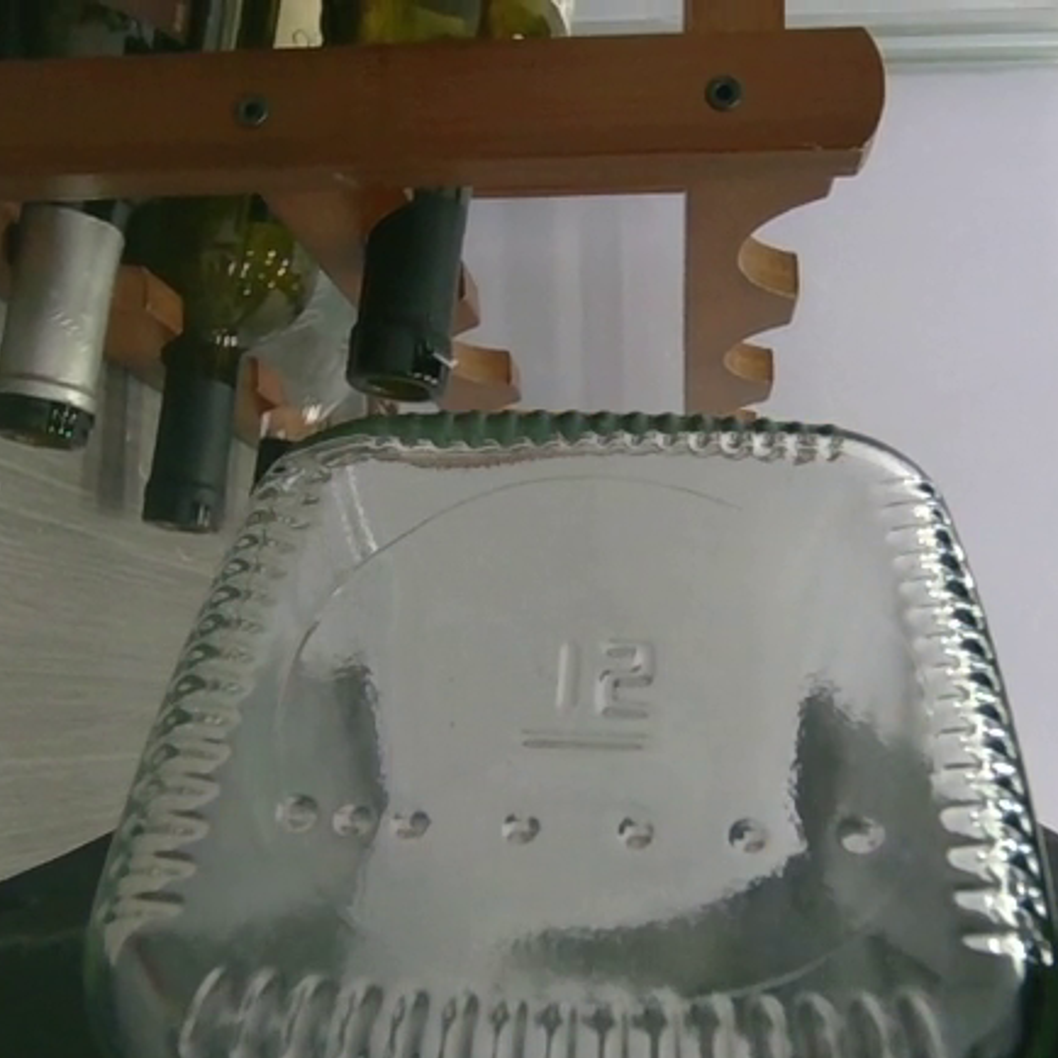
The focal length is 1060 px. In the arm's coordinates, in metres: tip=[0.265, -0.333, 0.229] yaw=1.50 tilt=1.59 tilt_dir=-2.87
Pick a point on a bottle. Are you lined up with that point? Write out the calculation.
Bottle: pixel (576, 883)
Spot straight below the gripper: left of the picture
Gap right in the picture ≈ -0.045 m, after correcting for the viewing angle (in raw pixels, the point is right of the landing spot)
Gap up in the picture ≈ -0.074 m
Picture right, in the arm's axes = (cos(yaw), sin(yaw)) = (cos(1.50), sin(1.50)) = (0.071, 0.997)
Picture up, in the arm's axes = (-sin(yaw), cos(yaw)) = (-0.997, 0.071)
Move = gap right * picture right + gap up * picture up = -0.045 * (0.071, 0.997) + (-0.074) * (-0.997, 0.071) = (0.071, -0.050) m
New position = tip + move = (0.265, -0.333) + (0.071, -0.050) = (0.336, -0.383) m
Distance to move = sqrt(0.071^2 + (-0.050)^2) = 0.087 m
Lined up (within 0.02 m)? 0.087 >= 0.02, so no
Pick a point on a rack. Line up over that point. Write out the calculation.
Rack: pixel (720, 110)
Spot straight below the gripper: left of the picture
Gap right in the picture ≈ -0.063 m, after correcting for the viewing angle (in raw pixels, the point is right of the landing spot)
Gap up in the picture ≈ 0.142 m
Picture right, in the arm's axes = (cos(yaw), sin(yaw)) = (cos(1.50), sin(1.50)) = (0.071, 0.997)
Picture up, in the arm's axes = (-sin(yaw), cos(yaw)) = (-0.997, 0.071)
Move = gap right * picture right + gap up * picture up = -0.063 * (0.071, 0.997) + 0.142 * (-0.997, 0.071) = (-0.146, -0.053) m
New position = tip + move = (0.265, -0.333) + (-0.146, -0.053) = (0.119, -0.386) m
Distance to move = sqrt((-0.146)^2 + (-0.053)^2) = 0.155 m
Lined up before the move (within 0.02 m)? 0.155 >= 0.02, so no
